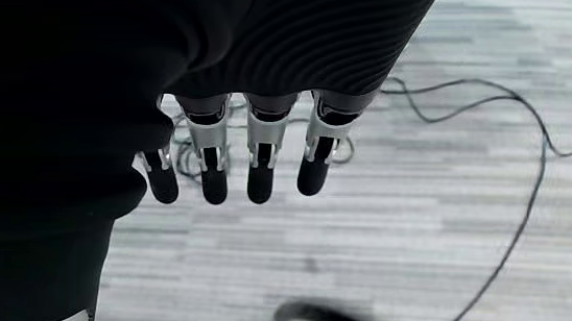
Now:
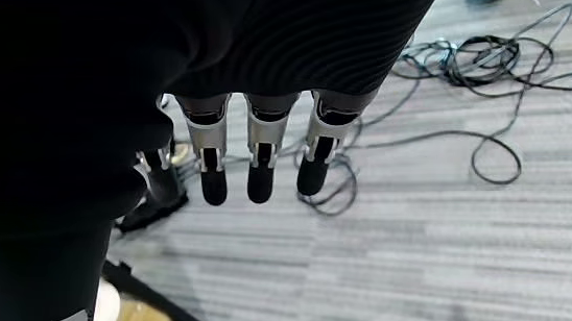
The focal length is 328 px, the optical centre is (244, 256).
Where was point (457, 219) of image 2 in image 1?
hidden
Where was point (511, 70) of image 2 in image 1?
hidden
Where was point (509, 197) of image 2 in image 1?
[345, 173]
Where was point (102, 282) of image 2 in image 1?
out of view
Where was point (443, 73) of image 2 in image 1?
hidden
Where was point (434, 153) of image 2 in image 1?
[293, 137]
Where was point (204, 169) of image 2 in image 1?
on the gripper
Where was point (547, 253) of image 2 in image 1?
[371, 215]
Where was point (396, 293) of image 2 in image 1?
[264, 251]
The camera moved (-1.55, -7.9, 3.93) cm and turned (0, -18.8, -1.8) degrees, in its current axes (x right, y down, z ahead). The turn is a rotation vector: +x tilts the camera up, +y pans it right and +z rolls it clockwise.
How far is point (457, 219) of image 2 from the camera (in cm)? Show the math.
Same point in image 1: hidden, so can't triangulate
Depth ≈ 68.1 cm
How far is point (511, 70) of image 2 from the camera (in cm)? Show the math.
Same point in image 1: hidden, so can't triangulate
Depth ≈ 80.8 cm
